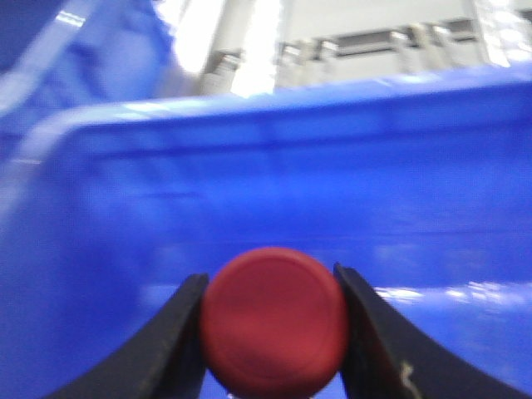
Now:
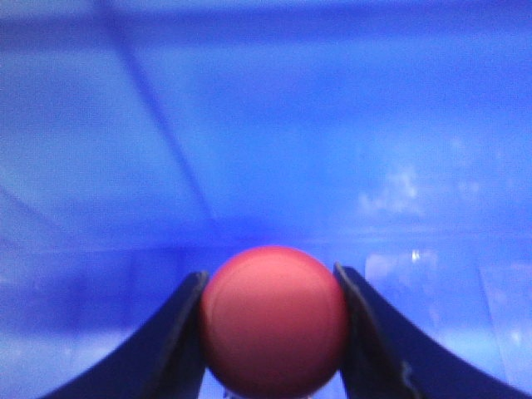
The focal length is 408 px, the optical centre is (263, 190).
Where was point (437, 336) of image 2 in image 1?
[419, 291]
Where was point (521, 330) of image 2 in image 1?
[470, 290]
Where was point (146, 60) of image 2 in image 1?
[276, 155]
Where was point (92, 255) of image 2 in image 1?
[237, 248]
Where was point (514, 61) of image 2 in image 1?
[402, 151]
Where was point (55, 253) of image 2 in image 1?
[219, 246]
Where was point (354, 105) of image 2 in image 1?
[350, 168]
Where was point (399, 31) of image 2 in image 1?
[356, 144]
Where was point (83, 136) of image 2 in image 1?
[249, 182]
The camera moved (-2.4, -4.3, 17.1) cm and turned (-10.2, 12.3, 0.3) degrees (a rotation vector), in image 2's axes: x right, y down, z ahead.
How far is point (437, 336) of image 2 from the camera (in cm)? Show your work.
In image 1: (419, 291)
Lens distortion: small
With the camera's turn undone = (419, 291) rotated by (10.2, -12.3, -0.3) degrees = (322, 212)
Shift in y = 212 - 336 = -124 px
Pixels from centre = 212 - 190 = 22 px
Depth = (focal length * move down - pixels from centre * move ahead) / shift = (408 * (-4.3) - 22 * 17.1) / (-124) = (-1754.4 - 376.2) / (-124) = -2130.6 / (-124) = 17.2 cm
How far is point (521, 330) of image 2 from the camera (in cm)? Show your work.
In image 1: (470, 290)
Lens distortion: small
With the camera's turn undone = (470, 290) rotated by (10.2, -12.3, -0.3) degrees = (366, 210)
Shift in x = 366 - 521 = -155 px
Pixels from centre = 366 - 263 = 103 px
Depth = (focal length * move right - pixels from centre * move ahead) / shift = (408 * (-2.4) - 103 * 17.1) / (-155) = (-979.2 - 1761.3) / (-155) = -2740.5 / (-155) = 17.7 cm
